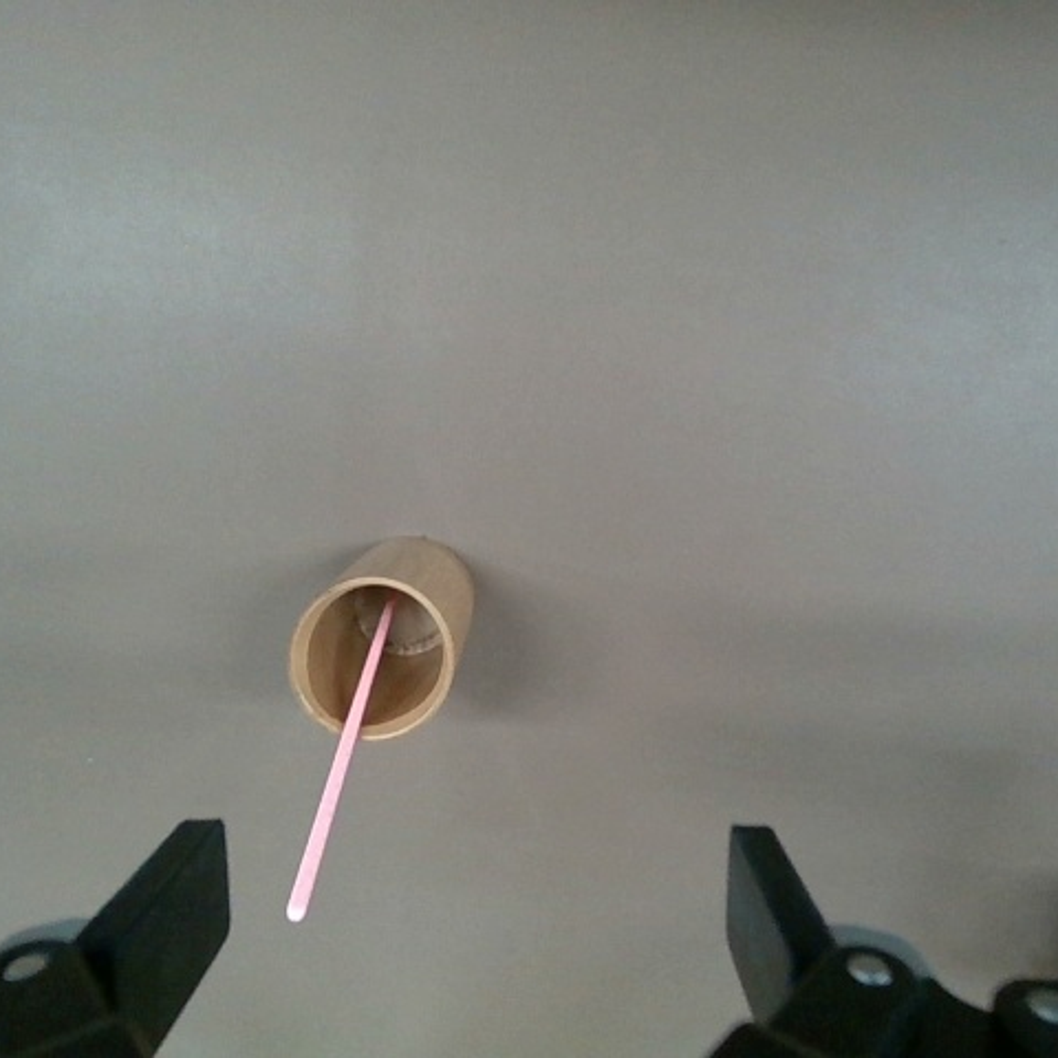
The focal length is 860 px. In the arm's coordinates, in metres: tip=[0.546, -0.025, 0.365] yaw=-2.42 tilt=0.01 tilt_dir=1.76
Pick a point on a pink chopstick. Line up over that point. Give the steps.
Pink chopstick: pixel (309, 865)
Where the gripper would land: (524, 553)
Error right in the picture ≈ -0.089 m
Error up in the picture ≈ -0.104 m
Picture right, in the arm's axes = (cos(yaw), sin(yaw)) = (cos(-2.42), sin(-2.42)) = (-0.751, -0.661)
Picture up, in the arm's axes = (-sin(yaw), cos(yaw)) = (0.661, -0.751)
Move = error right * picture right + error up * picture up = -0.089 * (-0.751, -0.661) + (-0.104) * (0.661, -0.751) = (-0.002, 0.137) m
Goal = tip + move = (0.546, -0.025) + (-0.002, 0.137) = (0.544, 0.112) m
Distance to move = sqrt((-0.002)^2 + 0.137^2) = 0.137 m
Lined up before the move (within 0.02 m)? 0.137 >= 0.02, so no
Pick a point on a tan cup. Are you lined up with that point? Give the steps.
Tan cup: pixel (413, 567)
Where the gripper would land: (524, 553)
Error right in the picture ≈ -0.057 m
Error up in the picture ≈ 0.005 m
Picture right, in the arm's axes = (cos(yaw), sin(yaw)) = (cos(-2.42), sin(-2.42)) = (-0.751, -0.661)
Picture up, in the arm's axes = (-sin(yaw), cos(yaw)) = (0.661, -0.751)
Move = error right * picture right + error up * picture up = -0.057 * (-0.751, -0.661) + 0.005 * (0.661, -0.751) = (0.046, 0.034) m
Goal = tip + move = (0.546, -0.025) + (0.046, 0.034) = (0.592, 0.009) m
Distance to move = sqrt(0.046^2 + 0.034^2) = 0.057 m
Lined up (within 0.02 m)? 0.057 >= 0.02, so no
